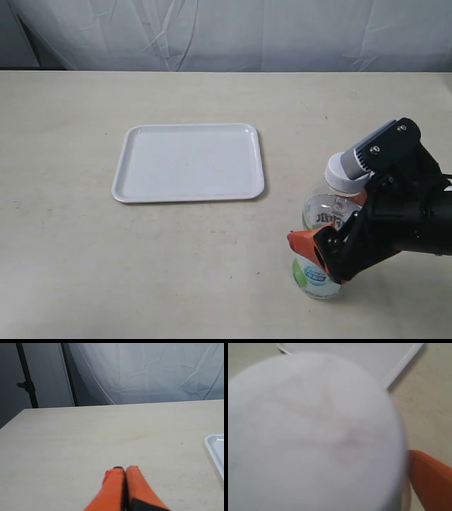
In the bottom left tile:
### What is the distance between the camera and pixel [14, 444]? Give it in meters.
0.570 m.

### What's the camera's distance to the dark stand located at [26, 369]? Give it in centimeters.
79.5 cm.

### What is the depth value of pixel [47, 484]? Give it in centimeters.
42.2 cm.

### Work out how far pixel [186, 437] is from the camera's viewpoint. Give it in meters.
0.519 m.

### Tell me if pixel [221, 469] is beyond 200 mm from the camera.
Yes.

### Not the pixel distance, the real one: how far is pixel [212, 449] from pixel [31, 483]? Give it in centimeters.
37.5 cm.

